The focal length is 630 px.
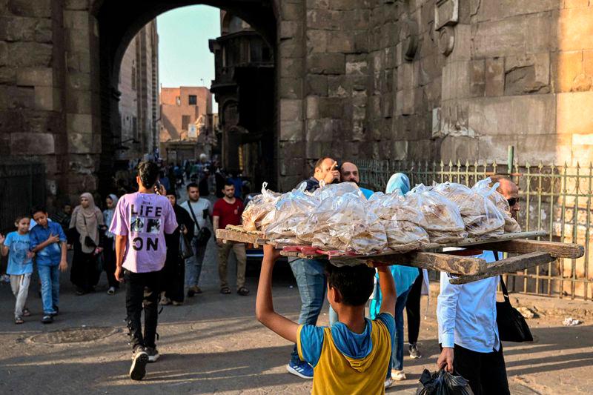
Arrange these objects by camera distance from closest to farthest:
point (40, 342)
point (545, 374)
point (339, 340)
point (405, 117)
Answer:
point (339, 340) < point (545, 374) < point (40, 342) < point (405, 117)

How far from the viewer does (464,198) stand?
2.81m

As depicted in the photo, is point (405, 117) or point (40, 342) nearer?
point (40, 342)

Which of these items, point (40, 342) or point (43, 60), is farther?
point (43, 60)

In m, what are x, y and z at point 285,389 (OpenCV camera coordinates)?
(-0.09, 1.55, 5.10)

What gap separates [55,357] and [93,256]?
2933 mm

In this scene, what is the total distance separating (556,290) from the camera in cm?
779

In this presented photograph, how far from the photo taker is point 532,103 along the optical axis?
8.43 metres

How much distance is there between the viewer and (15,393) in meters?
5.02

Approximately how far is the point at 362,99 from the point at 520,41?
4850mm

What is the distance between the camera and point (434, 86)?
10.1m

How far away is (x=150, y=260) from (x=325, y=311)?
9.17ft

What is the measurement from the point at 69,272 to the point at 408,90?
6586mm

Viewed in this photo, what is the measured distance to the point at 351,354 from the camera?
2.54m

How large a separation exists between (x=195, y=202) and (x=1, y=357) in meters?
3.61

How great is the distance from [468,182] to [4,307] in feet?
19.8

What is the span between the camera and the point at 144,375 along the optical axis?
537 cm

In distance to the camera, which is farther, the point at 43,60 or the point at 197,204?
the point at 43,60

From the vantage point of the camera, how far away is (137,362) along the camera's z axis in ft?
17.3

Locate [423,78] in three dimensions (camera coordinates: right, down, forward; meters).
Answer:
(2.13, -2.00, 10.53)

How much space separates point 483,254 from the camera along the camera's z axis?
3498 millimetres

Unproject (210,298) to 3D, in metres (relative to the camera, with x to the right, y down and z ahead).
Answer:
(-1.17, 1.36, 8.51)

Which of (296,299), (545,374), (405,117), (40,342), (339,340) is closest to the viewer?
(339,340)
